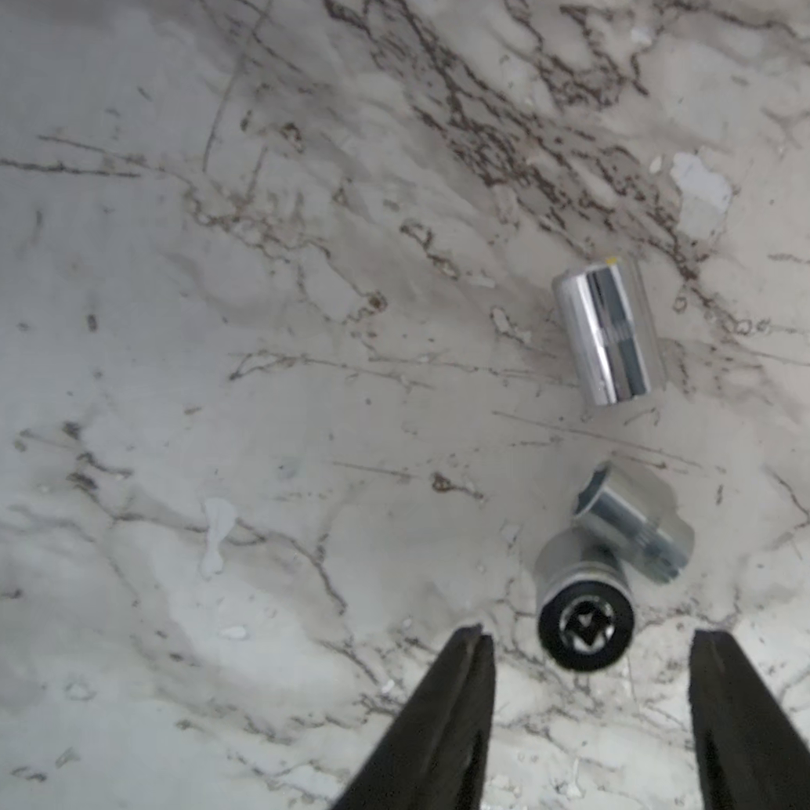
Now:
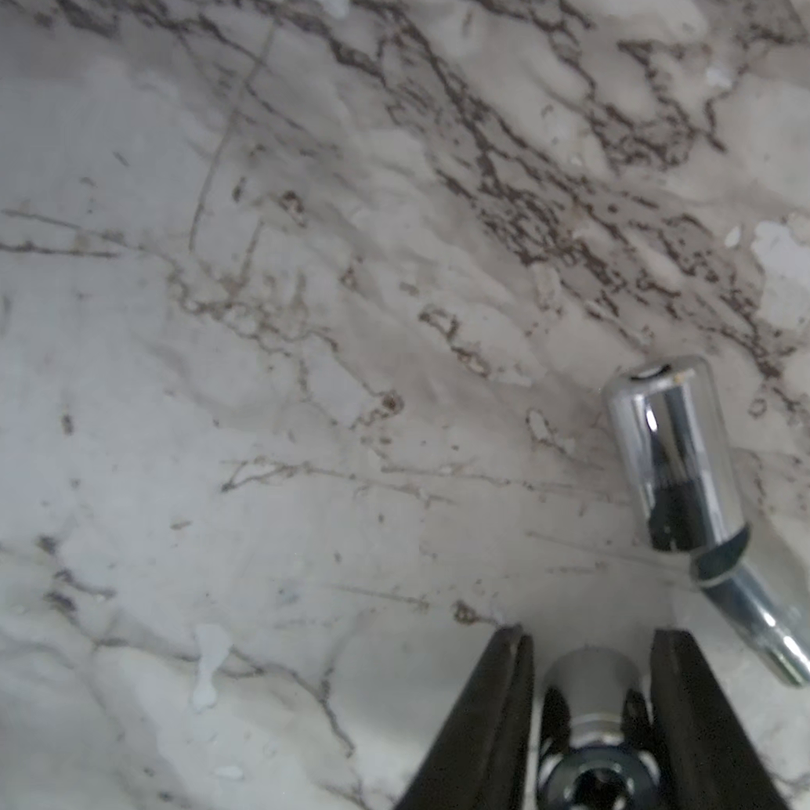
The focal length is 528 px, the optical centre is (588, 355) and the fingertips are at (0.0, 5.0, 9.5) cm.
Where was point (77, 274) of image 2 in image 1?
[103, 191]
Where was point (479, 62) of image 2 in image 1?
[448, 19]
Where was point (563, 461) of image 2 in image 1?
[522, 350]
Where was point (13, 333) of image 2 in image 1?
[44, 243]
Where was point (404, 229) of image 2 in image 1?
[387, 156]
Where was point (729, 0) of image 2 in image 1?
out of view
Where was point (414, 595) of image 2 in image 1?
[397, 468]
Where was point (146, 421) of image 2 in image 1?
[163, 319]
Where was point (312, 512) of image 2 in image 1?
[309, 397]
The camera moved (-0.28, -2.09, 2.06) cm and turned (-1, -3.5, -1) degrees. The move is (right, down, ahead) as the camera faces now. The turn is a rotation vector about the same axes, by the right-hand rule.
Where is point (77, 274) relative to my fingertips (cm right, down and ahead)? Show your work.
Same point in image 1: (103, 191)
Lens distortion: small
With the camera's turn undone = (103, 191) rotated by (1, 3.5, 1) degrees = (160, 182)
Parallax in y = 182 − 274 = -92 px
Pixels from centre = 182 − 355 = -173 px
Depth = (focal length × move down − pixels from centre × move ahead) / parallax = (528 × (-2.09) − (-173) × 2.06) / (-92) = (-1103.52 − (-356.38)) / (-92) = -747.14 / (-92) = 8.1 cm
Right of the camera = (x − centre x) × depth / focal length = (77 − 588) × 8.1 / 528 = -7.8 cm
Down from the camera = (y − centre y) × depth / focal length = (274 − 355) × 8.1 / 528 = -1.2 cm
From the fingertips = (right, down, depth) − fingertips = (-7.8, -1.2, 8.1) − (0.0, 5.0, 9.5) = (-7.8, -6.2, -1.4) cm
Would closing now pinch that exact spot? no
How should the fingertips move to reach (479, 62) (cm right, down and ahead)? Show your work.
Same point in image 1: (448, 19)
Lens distortion: small, but non-square pixels can throw off triangulation
Depth by eye ≈ 8.6 cm
Right of the camera ≈ -1.8 cm
Down from the camera ≈ -4.5 cm
From the fingertips = (right, down, depth) − fingertips = (-1.8, -4.5, 8.6) − (0.0, 5.0, 9.5) = (-1.8, -9.5, -0.9) cm
Would closing now pinch that exact spot? no
